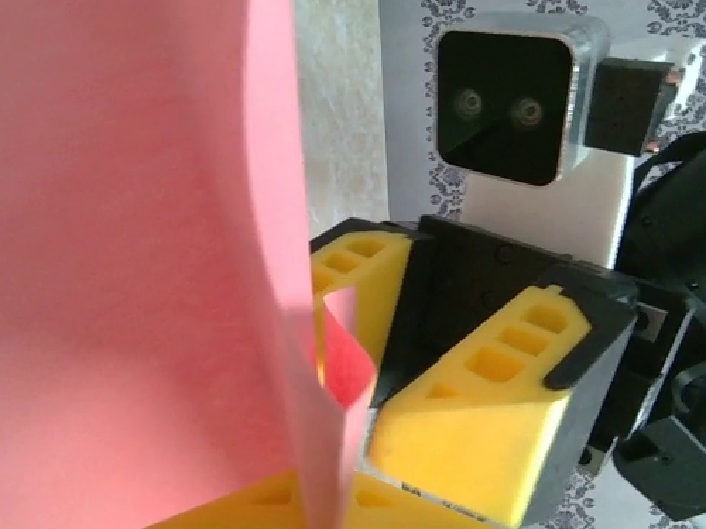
- Checking: how far is the spot at pixel 381,157 from my camera right now? Reply in plain English.
- From where the picture was taken, the spot at pixel 381,157 is about 69 centimeters away.
- Please determine how far apart the spot at pixel 435,402 and the spot at pixel 533,48 are. Reply in plain English.
- The straight-line distance between the spot at pixel 435,402 and the spot at pixel 533,48 is 9 centimeters.
- Determine whether the spot at pixel 631,526 or the spot at pixel 514,193 is closer to the camera. Reply in plain English.
- Comparing how far the spot at pixel 631,526 and the spot at pixel 514,193 are from the camera, the nearer is the spot at pixel 514,193.
- Which lies at a shorter distance from the camera: the spot at pixel 494,409 or the spot at pixel 407,55? Reply in plain English.
- Of the spot at pixel 494,409 and the spot at pixel 407,55, the one in front from the camera's view is the spot at pixel 494,409.
